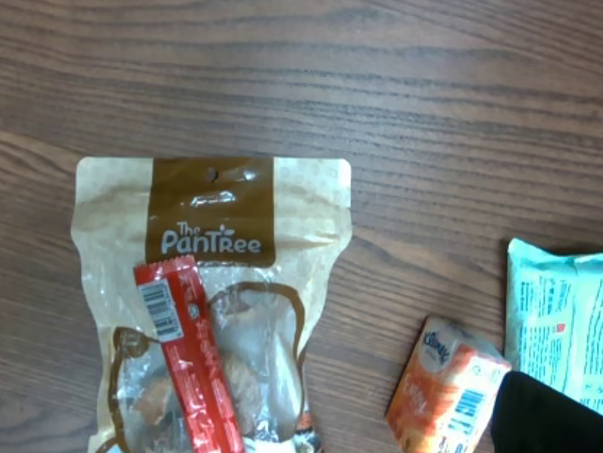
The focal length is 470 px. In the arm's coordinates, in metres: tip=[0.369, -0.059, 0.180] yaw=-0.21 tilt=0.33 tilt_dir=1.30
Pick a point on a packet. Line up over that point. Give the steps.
Packet: pixel (576, 333)
Going straight down, the gripper lands at: (229, 255)
Error right in the picture ~ 0.196 m
Error up in the picture ~ -0.044 m
Picture right, in the arm's axes = (cos(yaw), sin(yaw)) = (cos(-0.21), sin(-0.21)) = (0.978, -0.208)
Picture up, in the arm's axes = (-sin(yaw), cos(yaw)) = (0.208, 0.978)
Move = error right * picture right + error up * picture up = 0.196 * (0.978, -0.208) + (-0.044) * (0.208, 0.978) = (0.183, -0.084) m
Target = tip + move = (0.369, -0.059) + (0.183, -0.084) = (0.552, -0.143) m
Length of the move = sqrt(0.183**2 + (-0.084)**2) = 0.201 m
Already lined up (within 0.02 m)? 0.201 >= 0.02, so no
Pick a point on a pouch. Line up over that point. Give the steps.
Pouch: pixel (213, 217)
Going straight down, the gripper lands at: (229, 255)
Error right in the picture ~ -0.008 m
Error up in the picture ~ 0.020 m
Picture right, in the arm's axes = (cos(yaw), sin(yaw)) = (cos(-0.21), sin(-0.21)) = (0.978, -0.208)
Picture up, in the arm's axes = (-sin(yaw), cos(yaw)) = (0.208, 0.978)
Move = error right * picture right + error up * picture up = -0.008 * (0.978, -0.208) + 0.020 * (0.208, 0.978) = (-0.004, 0.021) m
Target = tip + move = (0.369, -0.059) + (-0.004, 0.021) = (0.365, -0.038) m
Length of the move = sqrt((-0.004)**2 + 0.021**2) = 0.021 m
Already lined up (within 0.02 m)? 0.021 >= 0.02, so no
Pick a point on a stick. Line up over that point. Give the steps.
Stick: pixel (192, 362)
Going straight down, the gripper lands at: (229, 255)
Error right in the picture ~ -0.019 m
Error up in the picture ~ -0.057 m
Picture right, in the arm's axes = (cos(yaw), sin(yaw)) = (cos(-0.21), sin(-0.21)) = (0.978, -0.208)
Picture up, in the arm's axes = (-sin(yaw), cos(yaw)) = (0.208, 0.978)
Move = error right * picture right + error up * picture up = -0.019 * (0.978, -0.208) + (-0.057) * (0.208, 0.978) = (-0.030, -0.052) m
Target = tip + move = (0.369, -0.059) + (-0.030, -0.052) = (0.339, -0.111) m
Length of the move = sqrt((-0.030)**2 + (-0.052)**2) = 0.060 m
Already lined up (within 0.02 m)? 0.060 >= 0.02, so no
